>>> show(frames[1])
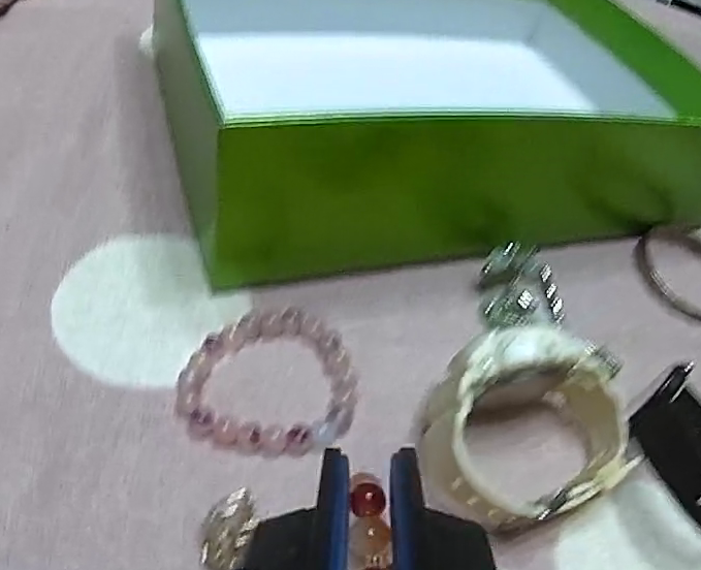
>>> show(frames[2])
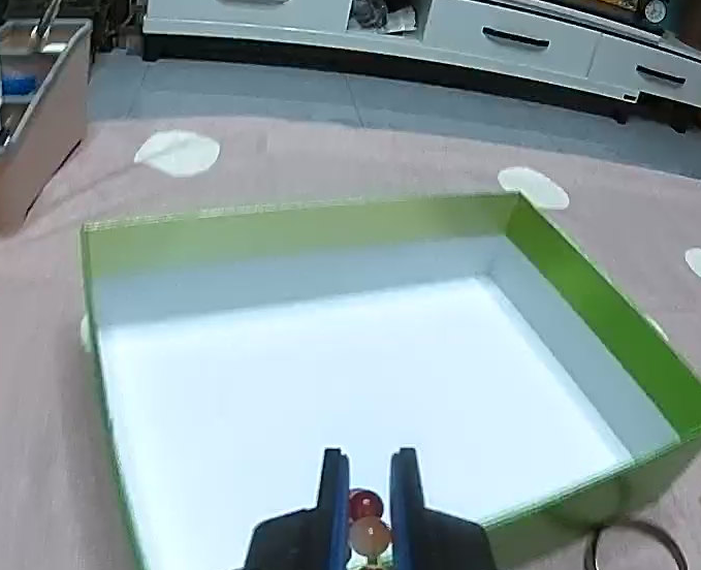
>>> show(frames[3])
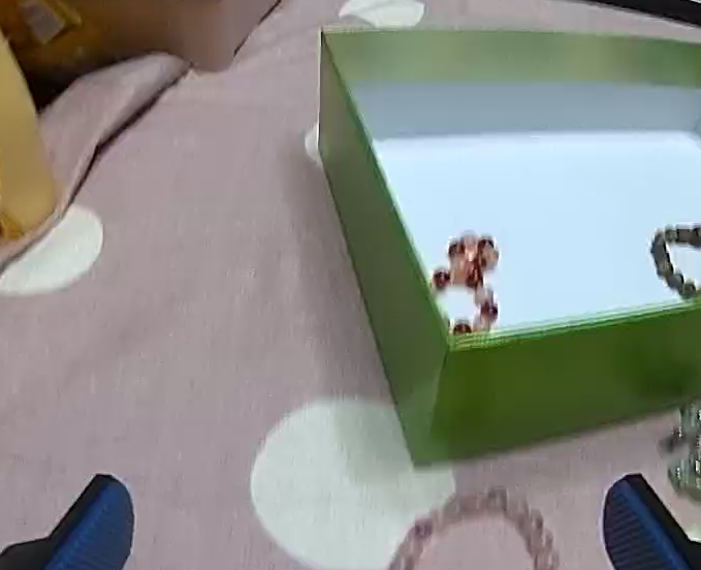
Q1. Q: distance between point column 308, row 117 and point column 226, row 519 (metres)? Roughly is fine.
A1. Approximately 0.25 metres.

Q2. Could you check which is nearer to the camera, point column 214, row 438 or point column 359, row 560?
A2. Point column 359, row 560.

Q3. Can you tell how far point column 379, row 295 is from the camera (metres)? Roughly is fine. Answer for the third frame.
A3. Approximately 0.24 metres.

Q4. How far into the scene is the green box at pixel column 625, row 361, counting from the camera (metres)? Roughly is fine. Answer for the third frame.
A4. Approximately 0.19 metres.

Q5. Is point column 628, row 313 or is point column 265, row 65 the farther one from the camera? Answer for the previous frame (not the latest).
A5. Point column 265, row 65.

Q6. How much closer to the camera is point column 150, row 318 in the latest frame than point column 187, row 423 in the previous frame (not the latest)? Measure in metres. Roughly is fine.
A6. 0.04 metres.

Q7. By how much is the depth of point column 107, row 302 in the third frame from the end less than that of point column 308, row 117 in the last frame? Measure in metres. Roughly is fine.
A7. 0.16 metres.

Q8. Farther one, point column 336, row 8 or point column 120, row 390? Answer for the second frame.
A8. Point column 336, row 8.

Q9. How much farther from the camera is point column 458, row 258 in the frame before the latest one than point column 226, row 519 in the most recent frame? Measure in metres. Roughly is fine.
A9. 0.22 metres.

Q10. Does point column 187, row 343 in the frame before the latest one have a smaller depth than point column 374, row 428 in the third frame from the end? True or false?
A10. False.

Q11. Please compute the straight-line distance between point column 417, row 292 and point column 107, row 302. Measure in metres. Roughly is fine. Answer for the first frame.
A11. Approximately 0.12 metres.

